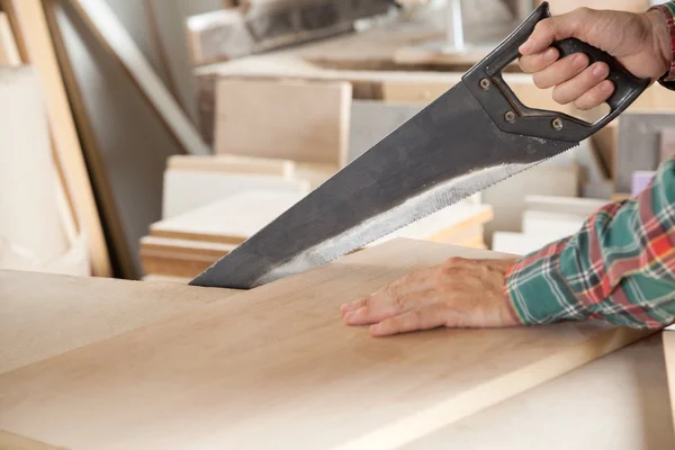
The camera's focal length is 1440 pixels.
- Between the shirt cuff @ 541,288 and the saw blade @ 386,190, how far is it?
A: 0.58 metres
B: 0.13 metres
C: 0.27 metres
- C
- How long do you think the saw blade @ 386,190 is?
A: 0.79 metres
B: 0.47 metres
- B
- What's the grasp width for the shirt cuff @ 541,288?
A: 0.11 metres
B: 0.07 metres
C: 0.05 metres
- B
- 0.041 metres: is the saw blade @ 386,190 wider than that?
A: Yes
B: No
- A
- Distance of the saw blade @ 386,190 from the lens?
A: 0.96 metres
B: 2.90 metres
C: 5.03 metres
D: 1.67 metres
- D
